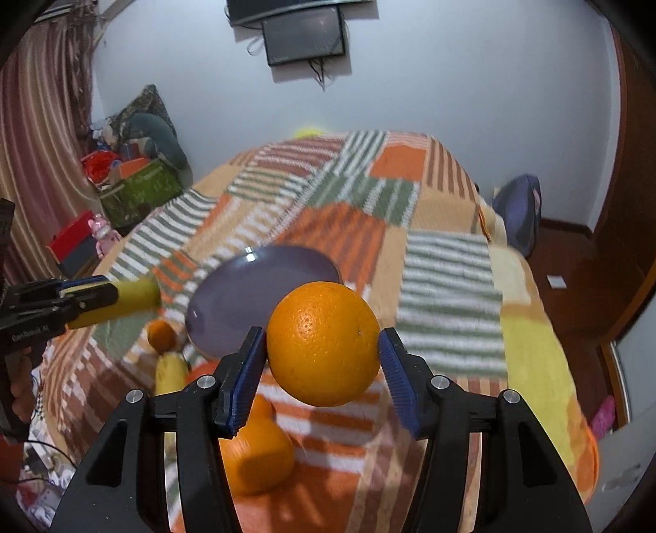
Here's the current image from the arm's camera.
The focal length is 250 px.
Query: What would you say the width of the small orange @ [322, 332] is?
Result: approximately 4.9 centimeters
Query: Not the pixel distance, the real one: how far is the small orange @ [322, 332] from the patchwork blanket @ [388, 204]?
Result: approximately 38.0 centimeters
